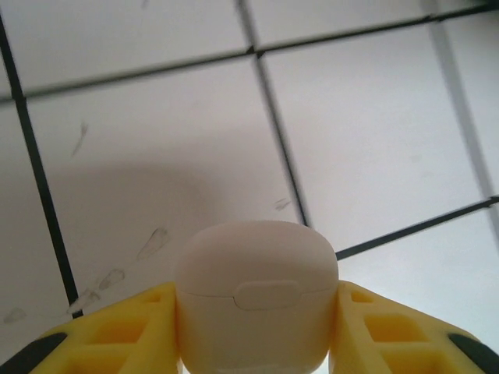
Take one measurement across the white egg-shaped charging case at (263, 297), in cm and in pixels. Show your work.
True span ≈ 4.1 cm
Endpoints: (177, 297), (334, 297)
Apparent span = 334 - 177 = 157 px
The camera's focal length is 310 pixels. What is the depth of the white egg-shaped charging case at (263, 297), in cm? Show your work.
Distance = focal length * true span / apparent span = 310 * 4.1 / 157 = 8.1 cm
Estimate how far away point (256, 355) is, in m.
0.077
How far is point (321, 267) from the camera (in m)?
0.080
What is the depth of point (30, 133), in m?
0.121
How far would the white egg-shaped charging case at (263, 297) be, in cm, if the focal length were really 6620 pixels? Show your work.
Distance = focal length * true span / apparent span = 6620 * 4.1 / 157 = 172.9 cm
